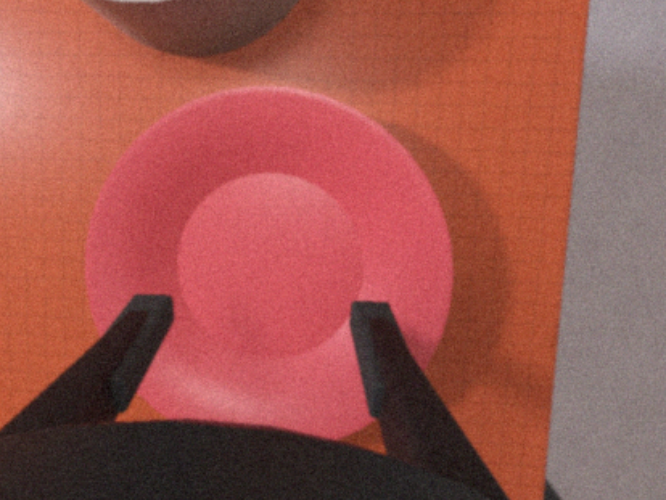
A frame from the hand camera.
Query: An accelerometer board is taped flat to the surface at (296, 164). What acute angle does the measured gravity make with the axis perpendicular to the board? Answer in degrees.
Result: 29
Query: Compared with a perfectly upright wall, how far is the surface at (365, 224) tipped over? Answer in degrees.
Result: 61
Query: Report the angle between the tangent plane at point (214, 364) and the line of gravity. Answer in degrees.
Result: 61
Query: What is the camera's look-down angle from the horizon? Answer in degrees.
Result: 81
